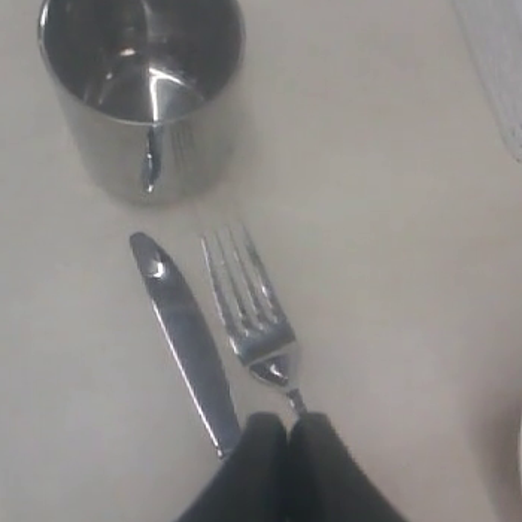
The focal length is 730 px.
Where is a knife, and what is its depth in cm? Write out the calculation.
Pixel: (184, 342)
Endpoints: (171, 349), (209, 332)
Apparent span = √((209 − 171)² + (349 − 332)²) = 42 px
True span ≈ 1.6 cm
Depth = focal length × true span ÷ apparent span = 730 × 1.6 ÷ 42 = 27.8 cm
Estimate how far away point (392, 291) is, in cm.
31.3
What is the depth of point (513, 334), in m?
0.315
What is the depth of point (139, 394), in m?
0.286
